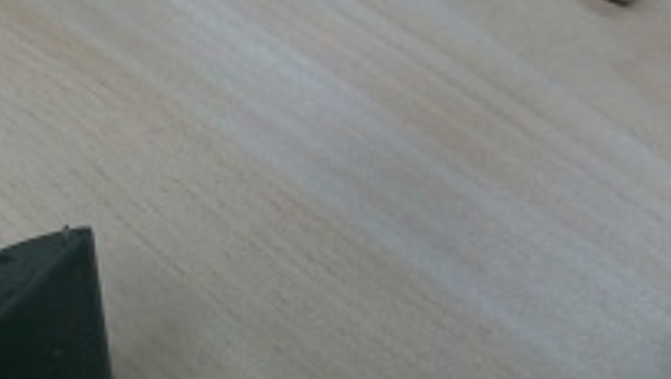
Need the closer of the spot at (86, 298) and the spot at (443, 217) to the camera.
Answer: The spot at (86, 298)
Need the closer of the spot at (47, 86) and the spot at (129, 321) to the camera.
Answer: The spot at (129, 321)
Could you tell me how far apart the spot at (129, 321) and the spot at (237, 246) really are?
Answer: Around 1.9 cm
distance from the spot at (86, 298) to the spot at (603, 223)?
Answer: Around 7.4 cm
